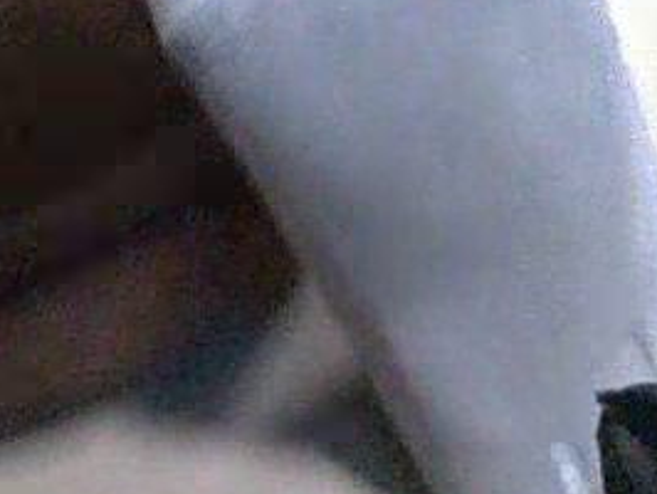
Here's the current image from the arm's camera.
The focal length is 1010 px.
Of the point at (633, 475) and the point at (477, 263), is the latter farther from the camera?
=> Yes.
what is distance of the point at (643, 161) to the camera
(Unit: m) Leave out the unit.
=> 0.541
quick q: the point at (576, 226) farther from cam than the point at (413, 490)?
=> No.
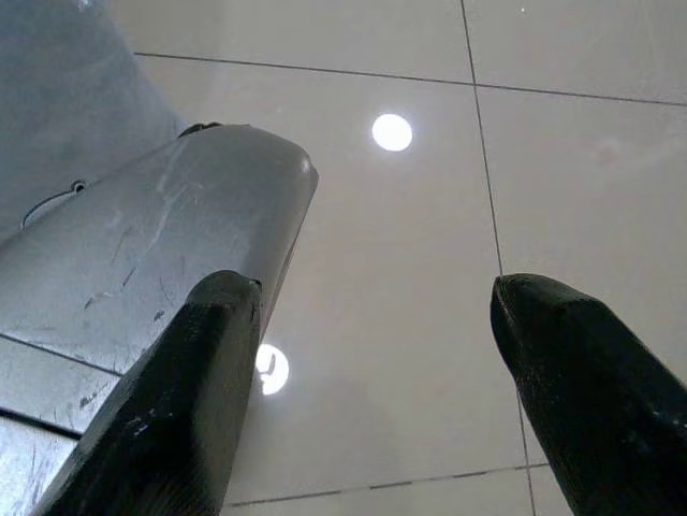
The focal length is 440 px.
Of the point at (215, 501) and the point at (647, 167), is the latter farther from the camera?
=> Yes.
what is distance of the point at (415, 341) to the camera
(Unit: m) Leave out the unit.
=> 0.564
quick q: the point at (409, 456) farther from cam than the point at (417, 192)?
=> No.
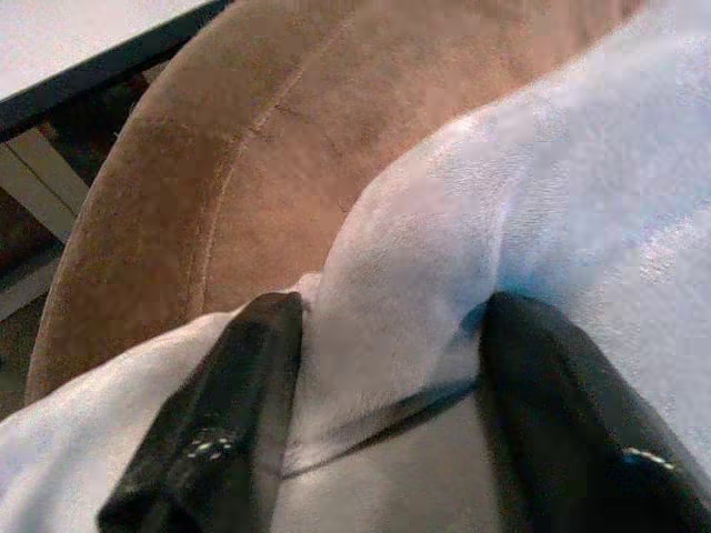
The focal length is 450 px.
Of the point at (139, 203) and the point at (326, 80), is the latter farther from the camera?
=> Yes.
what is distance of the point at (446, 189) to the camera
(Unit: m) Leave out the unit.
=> 0.091
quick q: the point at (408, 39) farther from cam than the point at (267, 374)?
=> Yes.
